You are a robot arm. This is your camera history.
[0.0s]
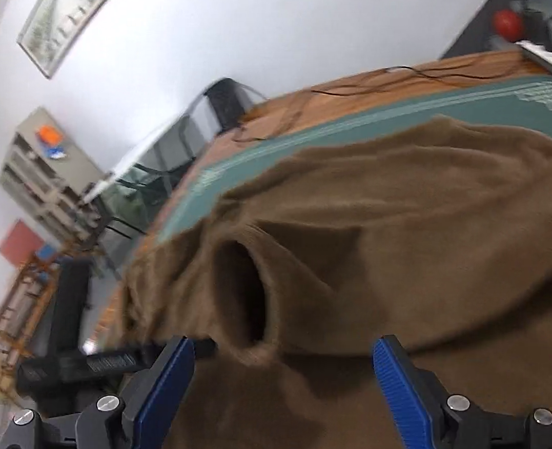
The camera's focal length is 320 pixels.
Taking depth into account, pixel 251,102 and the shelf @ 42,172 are eight feet apart.
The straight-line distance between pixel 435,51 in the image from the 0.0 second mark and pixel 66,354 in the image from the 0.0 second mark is seven feet.
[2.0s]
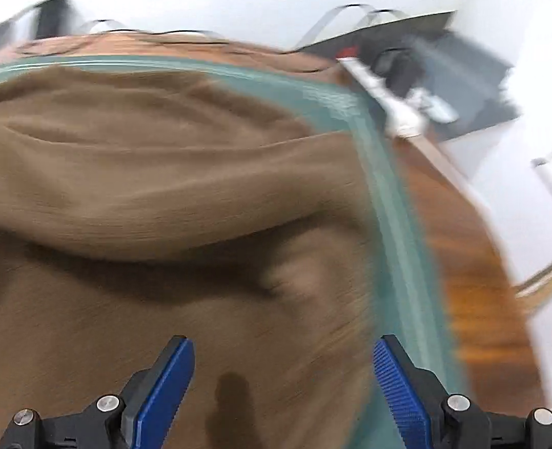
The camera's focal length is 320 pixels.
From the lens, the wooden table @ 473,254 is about one foot away.
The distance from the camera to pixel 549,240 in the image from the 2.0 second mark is three feet.
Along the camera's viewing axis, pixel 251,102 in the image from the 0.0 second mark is seven feet out.
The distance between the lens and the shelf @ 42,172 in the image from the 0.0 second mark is nine feet.
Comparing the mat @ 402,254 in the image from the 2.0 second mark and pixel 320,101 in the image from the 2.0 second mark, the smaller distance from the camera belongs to the mat @ 402,254 in the image from the 2.0 second mark.
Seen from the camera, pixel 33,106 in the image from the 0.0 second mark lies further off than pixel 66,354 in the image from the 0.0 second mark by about eight feet.
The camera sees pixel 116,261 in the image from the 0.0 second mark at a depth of nine feet.
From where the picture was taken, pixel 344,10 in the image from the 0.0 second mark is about five feet away.
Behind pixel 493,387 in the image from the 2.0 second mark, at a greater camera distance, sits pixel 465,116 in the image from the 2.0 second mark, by three feet.
